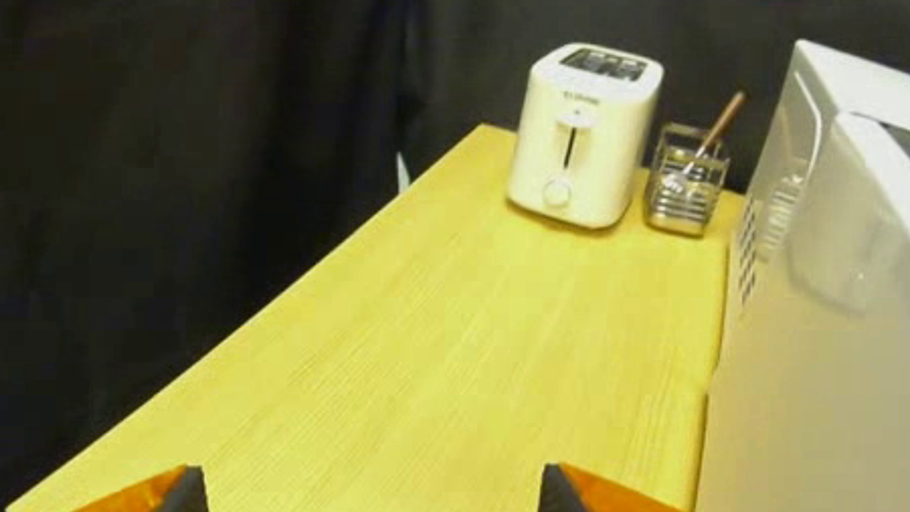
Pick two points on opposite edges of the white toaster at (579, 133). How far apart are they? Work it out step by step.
Real size ≈ 12.3 cm
Edges: (520, 118), (642, 150)
Size in pixels = √((642 − 520)² + (150 − 118)²) = 126 px
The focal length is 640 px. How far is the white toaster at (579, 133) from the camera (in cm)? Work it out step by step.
Distance = focal length × real size / size in pixels = 640 × 12.3 / 126 = 62.5 cm
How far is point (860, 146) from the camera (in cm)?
25.3
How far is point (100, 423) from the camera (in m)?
0.497
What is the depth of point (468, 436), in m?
0.360
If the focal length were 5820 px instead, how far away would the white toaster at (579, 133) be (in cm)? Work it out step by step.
Distance = focal length × real size / size in pixels = 5820 × 12.3 / 126 = 568.1 cm
